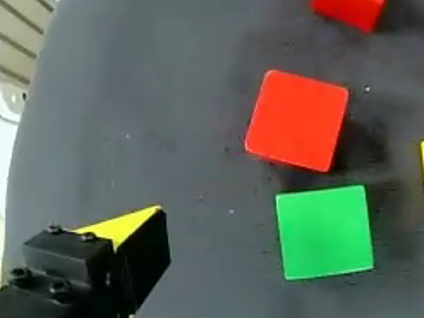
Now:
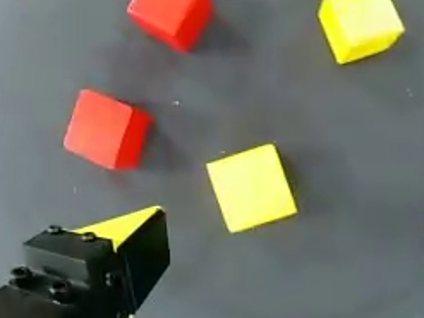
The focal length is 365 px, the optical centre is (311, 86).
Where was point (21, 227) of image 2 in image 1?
hidden
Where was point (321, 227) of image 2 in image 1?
out of view
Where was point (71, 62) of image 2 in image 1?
[209, 46]
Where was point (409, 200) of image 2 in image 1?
out of view
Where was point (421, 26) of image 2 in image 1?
out of view
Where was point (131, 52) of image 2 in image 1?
[295, 31]
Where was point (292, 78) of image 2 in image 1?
out of view
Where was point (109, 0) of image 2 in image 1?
out of view
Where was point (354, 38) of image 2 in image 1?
out of view
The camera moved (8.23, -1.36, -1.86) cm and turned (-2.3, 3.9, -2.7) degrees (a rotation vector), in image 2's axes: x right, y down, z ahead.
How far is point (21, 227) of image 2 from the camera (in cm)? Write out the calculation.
Same point in image 1: hidden, so can't triangulate
Estimated depth ≈ 15.1 cm
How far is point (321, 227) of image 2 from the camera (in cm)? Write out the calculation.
Same point in image 1: out of view, so can't triangulate
Estimated depth ≈ 17.0 cm
